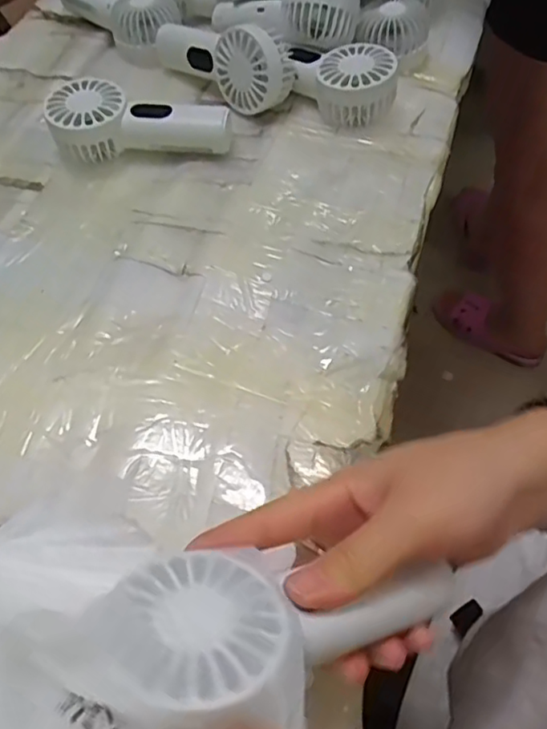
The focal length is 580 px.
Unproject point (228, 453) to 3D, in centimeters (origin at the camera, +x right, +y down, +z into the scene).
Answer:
(-2.4, 4.8, 31.8)

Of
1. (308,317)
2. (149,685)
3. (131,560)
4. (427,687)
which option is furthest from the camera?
(427,687)

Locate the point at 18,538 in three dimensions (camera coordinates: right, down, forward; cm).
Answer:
(-13.3, 9.1, 30.5)

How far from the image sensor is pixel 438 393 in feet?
3.892

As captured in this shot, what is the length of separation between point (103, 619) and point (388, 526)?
0.104 metres

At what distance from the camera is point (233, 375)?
1.140 ft

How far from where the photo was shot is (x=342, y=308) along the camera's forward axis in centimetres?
37.4

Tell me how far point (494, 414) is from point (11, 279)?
3.270 ft

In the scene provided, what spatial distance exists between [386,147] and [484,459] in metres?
0.293

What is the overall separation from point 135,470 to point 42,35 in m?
0.459

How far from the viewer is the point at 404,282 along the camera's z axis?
15.25 inches

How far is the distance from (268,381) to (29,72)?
0.392 metres

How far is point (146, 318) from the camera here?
37.0cm

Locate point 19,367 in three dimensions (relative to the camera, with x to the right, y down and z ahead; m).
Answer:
(-0.154, 0.002, 0.355)

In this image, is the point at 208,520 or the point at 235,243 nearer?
the point at 208,520

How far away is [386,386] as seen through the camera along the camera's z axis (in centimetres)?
35.0

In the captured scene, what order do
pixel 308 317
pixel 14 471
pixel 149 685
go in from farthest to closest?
pixel 308 317 > pixel 14 471 > pixel 149 685

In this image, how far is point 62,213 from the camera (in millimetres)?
433

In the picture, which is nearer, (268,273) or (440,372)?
(268,273)

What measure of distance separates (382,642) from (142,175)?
365 mm

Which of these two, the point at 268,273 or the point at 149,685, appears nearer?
the point at 149,685

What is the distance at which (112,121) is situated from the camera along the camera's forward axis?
43.2cm

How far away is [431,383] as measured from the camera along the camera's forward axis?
1187 mm
